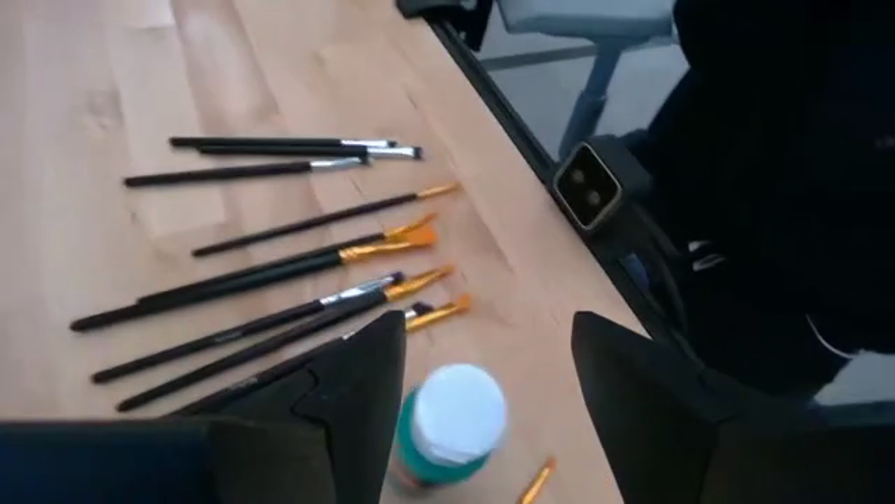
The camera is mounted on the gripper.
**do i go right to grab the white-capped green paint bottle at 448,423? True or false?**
false

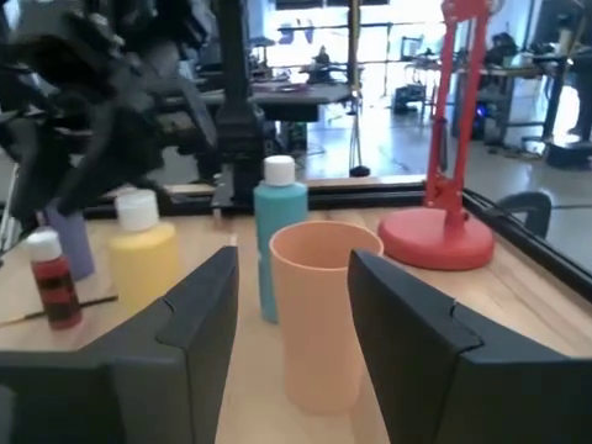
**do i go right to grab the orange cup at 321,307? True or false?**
true

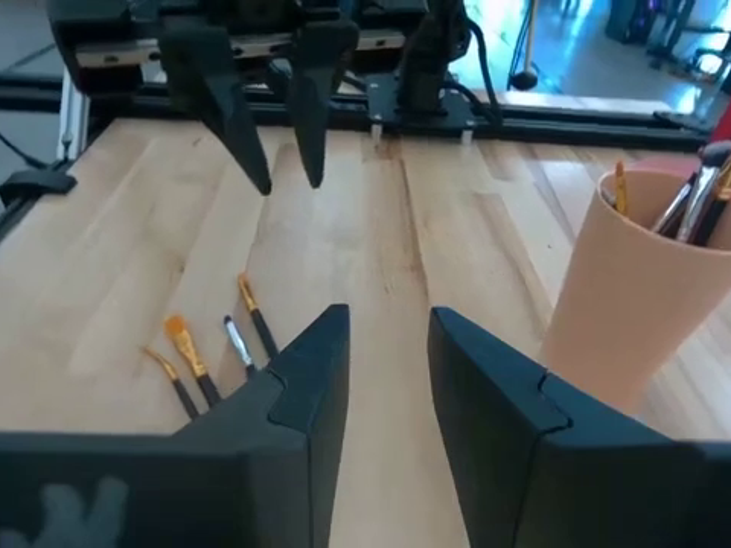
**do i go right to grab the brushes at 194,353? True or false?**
false

